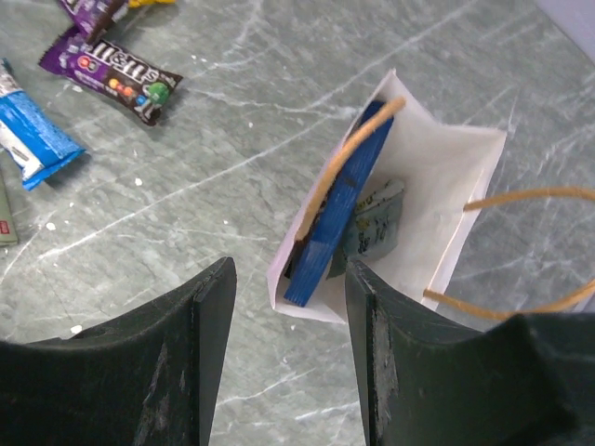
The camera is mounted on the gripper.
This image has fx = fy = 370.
The light green packet located at (9, 237) closer than 0.8 meters to the fingertips? Answer yes or no. Yes.
